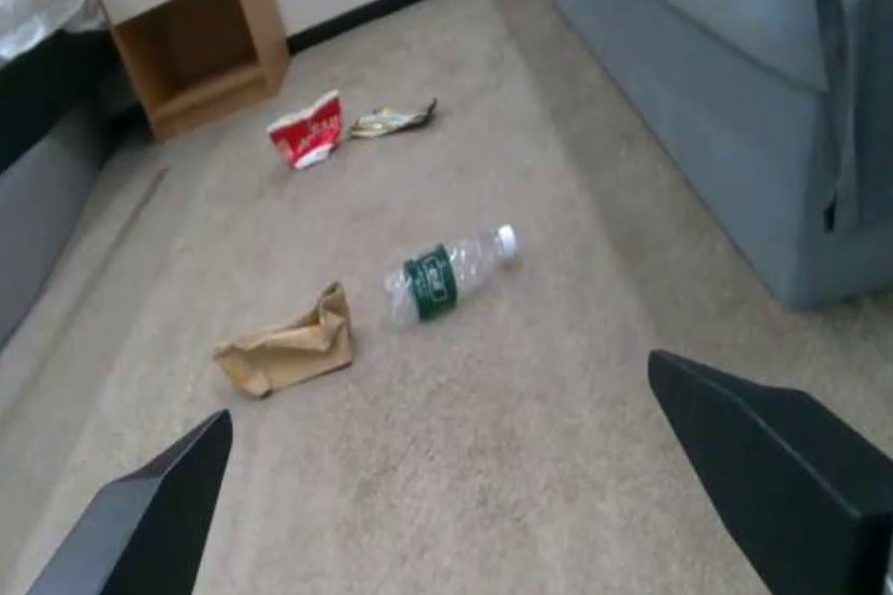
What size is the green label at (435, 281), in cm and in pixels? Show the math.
Actual span ≈ 5.3 cm
Endpoints: (411, 289), (453, 276)
Apparent span = sqrt((453 - 411)^2 + (289 - 276)^2) = 44 px
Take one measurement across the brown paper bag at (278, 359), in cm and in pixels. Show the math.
Actual span ≈ 16.1 cm
Endpoints: (235, 384), (349, 319)
Apparent span = sqrt((349 - 235)^2 + (384 - 319)^2) = 131 px
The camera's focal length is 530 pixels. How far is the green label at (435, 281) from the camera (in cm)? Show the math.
Depth = focal length * actual span / apparent span = 530 * 5.3 / 44 = 63.8 cm
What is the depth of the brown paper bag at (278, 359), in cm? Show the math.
Depth = focal length * actual span / apparent span = 530 * 16.1 / 131 = 65.1 cm
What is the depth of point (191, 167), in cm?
133.4
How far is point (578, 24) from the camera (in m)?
1.080
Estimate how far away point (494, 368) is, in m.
0.581
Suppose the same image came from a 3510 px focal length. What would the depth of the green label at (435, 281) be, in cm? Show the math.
Depth = focal length * actual span / apparent span = 3510 * 5.3 / 44 = 422.8 cm
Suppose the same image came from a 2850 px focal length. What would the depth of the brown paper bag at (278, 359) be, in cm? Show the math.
Depth = focal length * actual span / apparent span = 2850 * 16.1 / 131 = 350.3 cm
